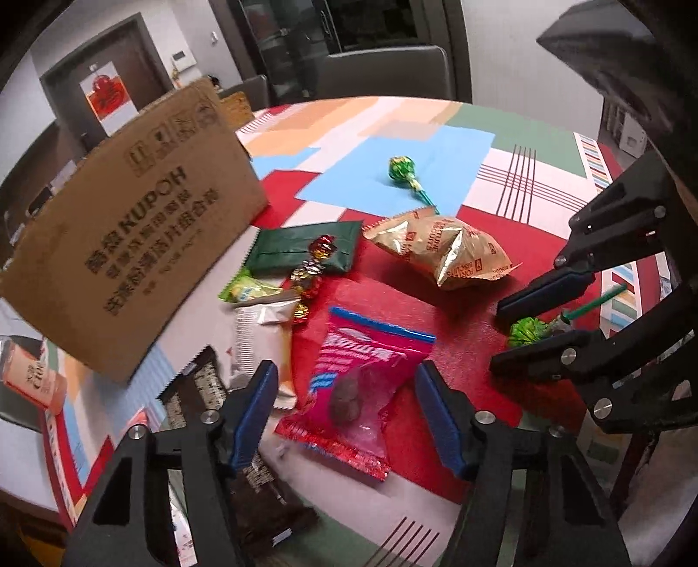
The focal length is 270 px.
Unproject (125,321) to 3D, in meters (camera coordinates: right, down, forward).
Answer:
(-0.174, 0.019, 0.158)

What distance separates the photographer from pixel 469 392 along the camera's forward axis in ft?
0.39

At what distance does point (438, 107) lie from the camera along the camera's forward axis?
348mm

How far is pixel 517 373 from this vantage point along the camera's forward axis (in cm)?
10.7

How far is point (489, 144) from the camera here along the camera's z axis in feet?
0.82

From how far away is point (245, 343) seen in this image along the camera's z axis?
13.7 centimetres

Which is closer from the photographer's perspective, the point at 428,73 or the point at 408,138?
the point at 408,138

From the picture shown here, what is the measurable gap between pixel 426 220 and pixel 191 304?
0.20m

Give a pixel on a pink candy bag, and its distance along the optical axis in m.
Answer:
(362, 388), 0.112 m

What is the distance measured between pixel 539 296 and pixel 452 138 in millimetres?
254

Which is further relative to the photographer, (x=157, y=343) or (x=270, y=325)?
(x=157, y=343)

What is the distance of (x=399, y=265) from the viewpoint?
175 mm

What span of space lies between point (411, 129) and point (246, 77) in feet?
6.29

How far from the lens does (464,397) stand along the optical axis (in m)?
0.09

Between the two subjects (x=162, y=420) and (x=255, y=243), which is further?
(x=255, y=243)

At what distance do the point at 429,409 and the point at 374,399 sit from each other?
27mm

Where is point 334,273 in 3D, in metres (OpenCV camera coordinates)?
(-0.008, -0.016, 0.183)

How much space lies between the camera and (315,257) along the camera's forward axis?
0.18 m
